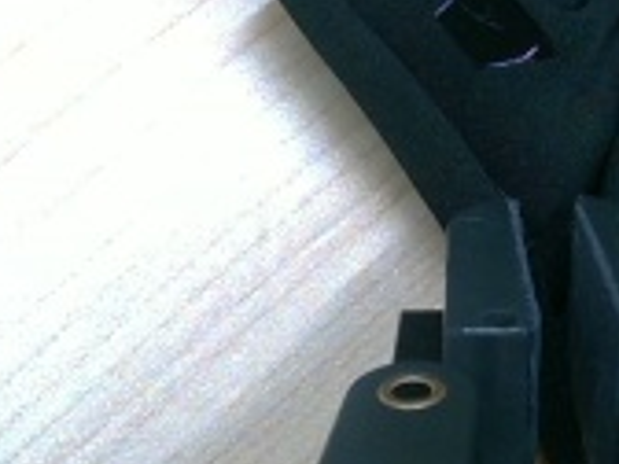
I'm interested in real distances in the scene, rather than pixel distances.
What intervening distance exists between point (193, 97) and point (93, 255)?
2.6cm

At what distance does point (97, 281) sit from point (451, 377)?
0.191 ft

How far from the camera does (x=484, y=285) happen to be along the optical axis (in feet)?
0.263

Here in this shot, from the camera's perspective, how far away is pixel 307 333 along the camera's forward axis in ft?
0.360

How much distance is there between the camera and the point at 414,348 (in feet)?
0.286

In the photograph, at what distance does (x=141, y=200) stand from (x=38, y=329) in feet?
0.070

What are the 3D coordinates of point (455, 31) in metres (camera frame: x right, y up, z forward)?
(0.020, 0.028, 0.111)

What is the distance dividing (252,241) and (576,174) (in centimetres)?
4.5

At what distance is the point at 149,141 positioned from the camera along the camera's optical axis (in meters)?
0.120

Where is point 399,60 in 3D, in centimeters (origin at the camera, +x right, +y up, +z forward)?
(1.2, 2.3, 10.9)

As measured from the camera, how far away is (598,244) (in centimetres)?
8.5

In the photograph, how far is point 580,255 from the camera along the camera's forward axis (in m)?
0.090

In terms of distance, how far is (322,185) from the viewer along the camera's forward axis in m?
0.117

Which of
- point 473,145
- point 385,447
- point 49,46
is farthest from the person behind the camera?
point 49,46

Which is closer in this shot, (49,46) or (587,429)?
(587,429)

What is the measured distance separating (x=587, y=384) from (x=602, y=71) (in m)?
0.049

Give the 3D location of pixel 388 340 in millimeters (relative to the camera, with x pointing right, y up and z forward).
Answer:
(11, -15, 109)

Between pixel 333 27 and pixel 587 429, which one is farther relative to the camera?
pixel 333 27

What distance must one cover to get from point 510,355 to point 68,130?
7.5 cm

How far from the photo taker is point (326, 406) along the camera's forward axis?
10.6 cm

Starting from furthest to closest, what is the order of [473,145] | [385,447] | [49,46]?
[49,46], [473,145], [385,447]

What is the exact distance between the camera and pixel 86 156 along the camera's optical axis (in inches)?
4.71
